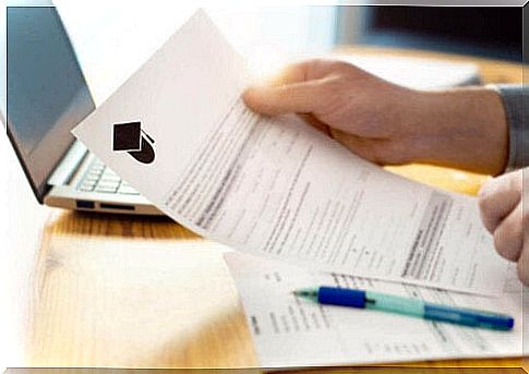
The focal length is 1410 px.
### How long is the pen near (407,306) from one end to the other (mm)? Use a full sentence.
End to end, the pen near (407,306) spans about 132 mm.

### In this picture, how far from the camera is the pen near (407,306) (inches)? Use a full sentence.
From the viewpoint of this photo, the pen near (407,306) is 33.2 in away.

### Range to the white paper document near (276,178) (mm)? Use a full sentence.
The distance between the lens and the white paper document near (276,178) is 920 mm.

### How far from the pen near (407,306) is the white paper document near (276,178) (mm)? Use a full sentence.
Measured point to point, the white paper document near (276,178) and the pen near (407,306) are 134 mm apart.

